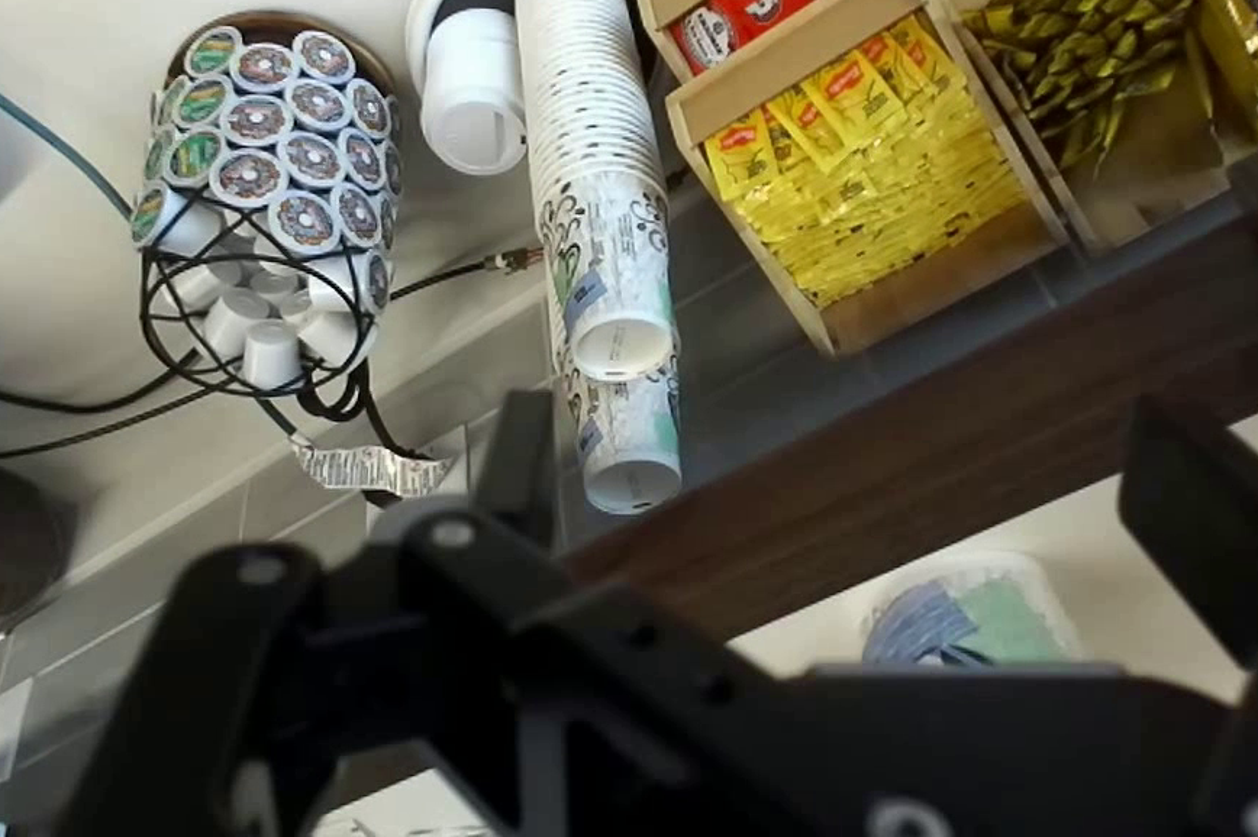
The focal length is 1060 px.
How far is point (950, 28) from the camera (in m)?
0.587
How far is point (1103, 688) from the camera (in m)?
0.096
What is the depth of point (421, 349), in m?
1.042
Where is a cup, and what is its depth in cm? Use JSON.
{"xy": [241, 310], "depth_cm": 81.1}
